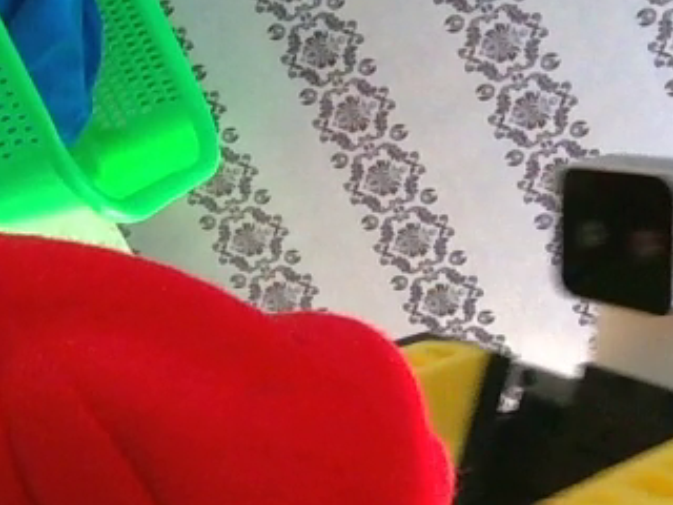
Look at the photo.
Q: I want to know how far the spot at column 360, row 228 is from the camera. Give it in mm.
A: 721 millimeters.
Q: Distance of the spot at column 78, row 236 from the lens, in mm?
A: 616 millimeters.
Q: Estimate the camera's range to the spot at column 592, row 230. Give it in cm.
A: 24.5 centimeters.
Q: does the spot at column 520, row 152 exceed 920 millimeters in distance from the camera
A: No.
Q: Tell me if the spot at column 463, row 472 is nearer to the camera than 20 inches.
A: Yes.
